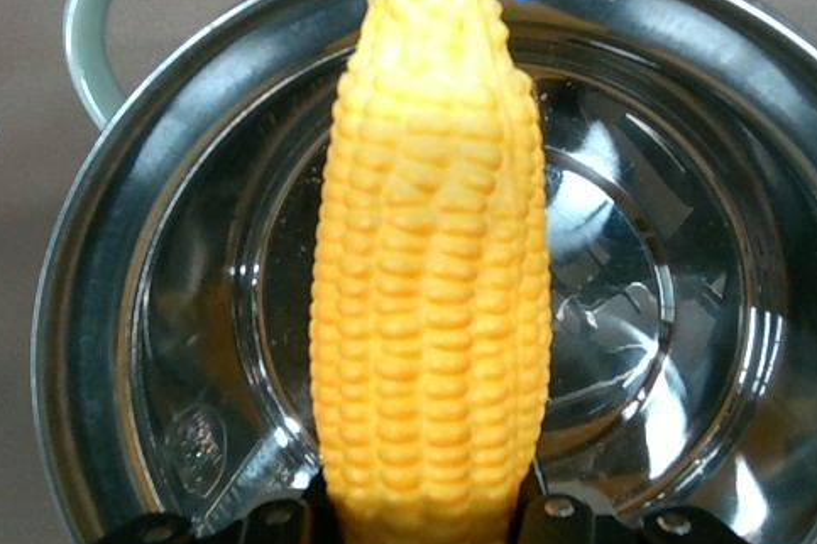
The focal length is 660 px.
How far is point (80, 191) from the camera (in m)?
0.154
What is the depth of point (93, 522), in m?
0.163
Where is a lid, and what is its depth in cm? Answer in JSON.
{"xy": [685, 304], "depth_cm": 23.9}
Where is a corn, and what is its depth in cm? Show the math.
Position in the image: (430, 286)
Edge pixels: (317, 248), (547, 248)
Size in pixels = 547 - 317 = 230 px
Physical size ~ 4.1 cm
Depth = focal length * physical size / size in pixels = 660 * 4.1 / 230 = 11.8 cm
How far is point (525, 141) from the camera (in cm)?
11.3
